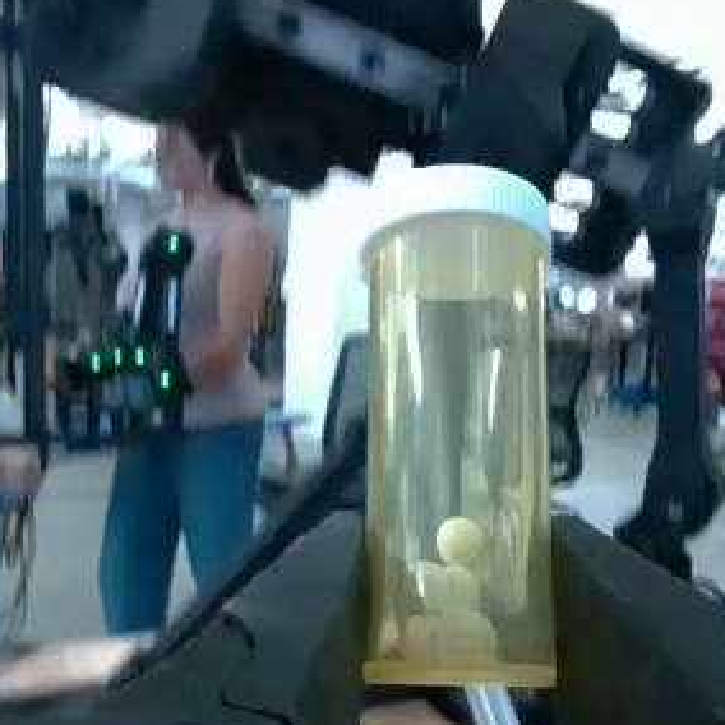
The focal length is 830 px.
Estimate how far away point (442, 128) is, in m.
0.196
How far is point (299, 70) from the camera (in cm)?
20.2
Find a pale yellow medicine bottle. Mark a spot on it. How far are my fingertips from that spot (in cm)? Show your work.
Where the fingertips would meet: at (467, 555), depth ≈ 11.0 cm
Pale yellow medicine bottle: at (455, 251), depth ≈ 10.5 cm
Forward = object depth - fingertip depth = 10.5 - 11.0 = -0.5 cm
Right of the fingertips ≈ -0.2 cm
Down from the fingertips ≈ -3.9 cm
Total distance = √(forward² + right² + down²) = √((-0.5)² + (-0.2)² + (-3.9)²) = 3.9 cm
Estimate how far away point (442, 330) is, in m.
0.104
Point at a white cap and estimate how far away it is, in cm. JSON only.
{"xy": [455, 187], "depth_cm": 10.5}
